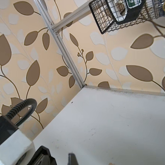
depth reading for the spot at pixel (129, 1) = 325mm
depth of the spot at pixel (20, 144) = 102mm
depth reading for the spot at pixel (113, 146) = 474mm
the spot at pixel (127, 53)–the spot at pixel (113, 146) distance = 362mm
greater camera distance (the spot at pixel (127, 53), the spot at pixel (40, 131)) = the spot at pixel (40, 131)
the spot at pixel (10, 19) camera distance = 656mm
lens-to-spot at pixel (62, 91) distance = 897mm
